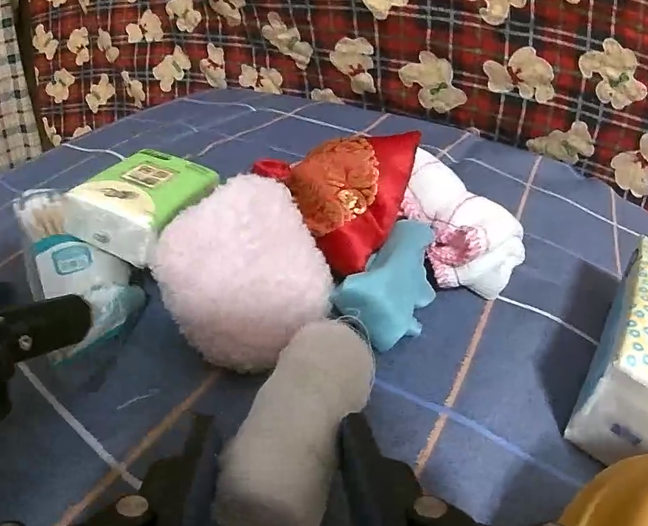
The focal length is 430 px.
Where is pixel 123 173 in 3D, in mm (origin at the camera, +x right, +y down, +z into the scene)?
(-95, -46, 187)

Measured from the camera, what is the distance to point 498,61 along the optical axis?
381 mm

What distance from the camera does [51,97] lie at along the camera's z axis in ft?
2.319

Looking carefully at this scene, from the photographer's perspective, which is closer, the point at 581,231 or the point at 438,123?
the point at 581,231

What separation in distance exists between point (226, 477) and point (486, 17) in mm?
447

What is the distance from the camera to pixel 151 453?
0.135 metres

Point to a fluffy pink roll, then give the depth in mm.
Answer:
(241, 282), 155 mm

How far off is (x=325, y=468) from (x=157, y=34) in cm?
71.3

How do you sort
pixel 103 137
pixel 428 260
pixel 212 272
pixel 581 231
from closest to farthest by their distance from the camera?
pixel 212 272
pixel 428 260
pixel 581 231
pixel 103 137

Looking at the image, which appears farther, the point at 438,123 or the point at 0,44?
the point at 0,44

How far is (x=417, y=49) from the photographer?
1.370ft

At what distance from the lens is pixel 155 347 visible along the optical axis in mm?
178

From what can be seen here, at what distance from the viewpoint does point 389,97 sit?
0.476 metres

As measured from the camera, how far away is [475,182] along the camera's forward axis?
34.4cm

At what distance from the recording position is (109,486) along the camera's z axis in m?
0.121

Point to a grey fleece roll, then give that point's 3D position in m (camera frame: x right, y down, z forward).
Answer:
(297, 434), at (-0.006, 0.044, 0.103)

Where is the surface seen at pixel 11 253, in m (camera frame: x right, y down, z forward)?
(-0.210, -0.013, 0.232)

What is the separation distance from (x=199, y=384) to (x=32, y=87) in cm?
88.3

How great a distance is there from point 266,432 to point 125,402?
8.3 centimetres
